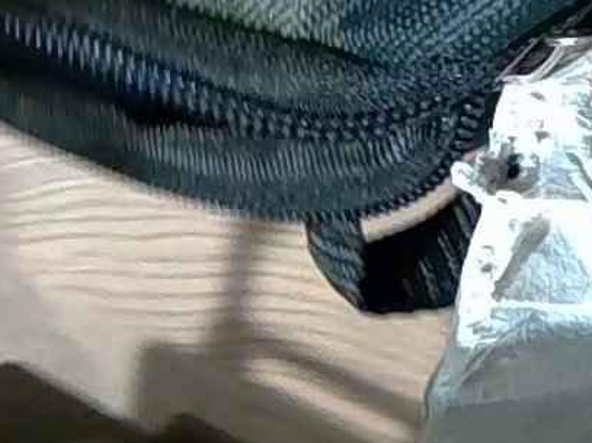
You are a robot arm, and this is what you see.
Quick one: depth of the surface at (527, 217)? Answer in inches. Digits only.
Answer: 3.9
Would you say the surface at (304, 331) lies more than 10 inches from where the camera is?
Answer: yep
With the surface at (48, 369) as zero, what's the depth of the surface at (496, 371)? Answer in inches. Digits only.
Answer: -16.5
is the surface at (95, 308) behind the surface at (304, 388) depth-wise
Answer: yep
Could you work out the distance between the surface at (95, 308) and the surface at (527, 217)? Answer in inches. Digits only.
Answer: 15.3
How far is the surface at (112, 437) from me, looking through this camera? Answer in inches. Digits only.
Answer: 19.4
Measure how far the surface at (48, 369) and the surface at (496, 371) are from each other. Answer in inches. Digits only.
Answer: 17.5
